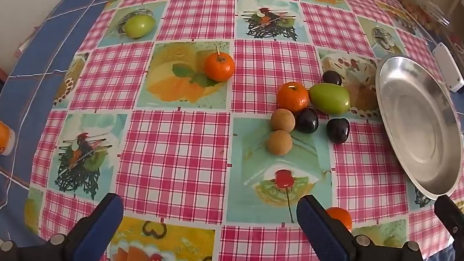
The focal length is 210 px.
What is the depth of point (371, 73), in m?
0.24
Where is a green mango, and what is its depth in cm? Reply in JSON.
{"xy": [330, 98], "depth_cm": 19.9}
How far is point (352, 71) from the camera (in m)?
0.24
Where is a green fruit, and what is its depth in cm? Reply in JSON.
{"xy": [137, 26], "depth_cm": 27.8}
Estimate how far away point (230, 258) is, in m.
0.17
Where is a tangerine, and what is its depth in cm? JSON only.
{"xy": [292, 95], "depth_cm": 20.5}
